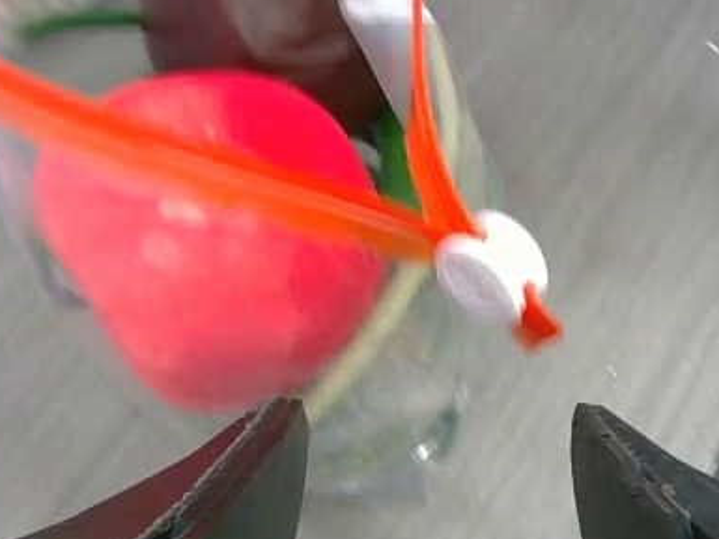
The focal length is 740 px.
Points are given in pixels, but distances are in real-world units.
How much distance lies between point x=512, y=99 and point x=578, y=155, point to point? Answer: 0.05 metres
In this image, which is closer: point x=518, y=413 or point x=578, y=155? Answer: Point x=518, y=413
Can you see whether point x=667, y=400 or point x=219, y=170 is farther from the camera? Answer: Point x=667, y=400
Tell me whether point x=512, y=99 is closer to the camera than point x=223, y=519. Write 1 for yes and 0 for no. Answer: 0
Is the separation between point x=144, y=476 and the camera under 0.56 metres? Write 1 for yes and 0 for no. Answer: 1
how far away is point x=144, y=476 from point x=219, y=170 Answer: 0.24 metres
How far from point x=667, y=400 is point x=223, y=519? Answer: 0.26 metres
